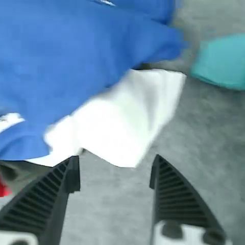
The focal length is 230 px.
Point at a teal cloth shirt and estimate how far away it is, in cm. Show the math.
Location: (229, 61)
Endpoints: (223, 36), (223, 86)
Size in the image = 86 - 36 = 50 px
Real size ≈ 6.0 cm
Depth = focal length · real size / size in the image = 230 · 6.0 / 50 = 27.6 cm
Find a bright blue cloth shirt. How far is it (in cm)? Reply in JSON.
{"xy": [48, 66], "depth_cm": 16.7}
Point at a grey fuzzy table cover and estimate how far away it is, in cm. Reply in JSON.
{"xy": [216, 153], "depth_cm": 26.6}
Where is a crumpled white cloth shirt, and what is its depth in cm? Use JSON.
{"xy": [124, 122], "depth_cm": 21.2}
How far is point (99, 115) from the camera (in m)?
0.212
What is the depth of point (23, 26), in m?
0.167
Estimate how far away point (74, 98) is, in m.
0.174
